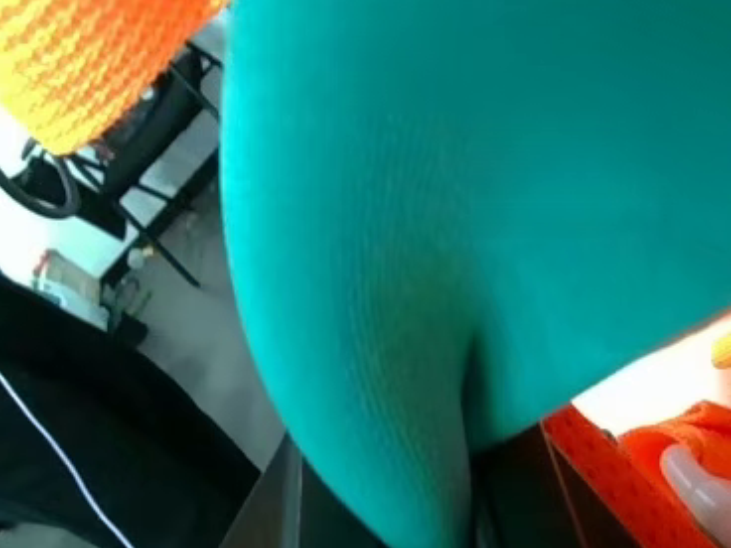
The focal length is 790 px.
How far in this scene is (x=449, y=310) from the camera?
0.206 ft

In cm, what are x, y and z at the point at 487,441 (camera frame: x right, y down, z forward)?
(1.1, 1.5, 7.0)

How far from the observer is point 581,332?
69 millimetres

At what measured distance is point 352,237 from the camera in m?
0.058

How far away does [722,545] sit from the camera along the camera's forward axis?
0.114 metres

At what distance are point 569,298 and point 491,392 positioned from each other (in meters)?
0.010

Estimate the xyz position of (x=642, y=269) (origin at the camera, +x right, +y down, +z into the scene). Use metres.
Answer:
(0.023, 0.000, 0.067)

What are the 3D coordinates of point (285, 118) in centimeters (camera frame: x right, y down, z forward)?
(-0.6, -1.1, 5.7)

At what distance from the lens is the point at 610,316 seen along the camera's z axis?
69 millimetres

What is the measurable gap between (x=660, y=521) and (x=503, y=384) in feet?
0.189

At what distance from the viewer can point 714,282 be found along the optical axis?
6.8 cm

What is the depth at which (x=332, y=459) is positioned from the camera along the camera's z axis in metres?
0.062

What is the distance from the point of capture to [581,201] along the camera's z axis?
2.53 inches

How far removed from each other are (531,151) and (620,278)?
0.047 feet

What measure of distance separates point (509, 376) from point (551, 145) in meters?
0.020

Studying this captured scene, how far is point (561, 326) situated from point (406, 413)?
1.6cm

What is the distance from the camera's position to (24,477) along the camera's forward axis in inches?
31.47
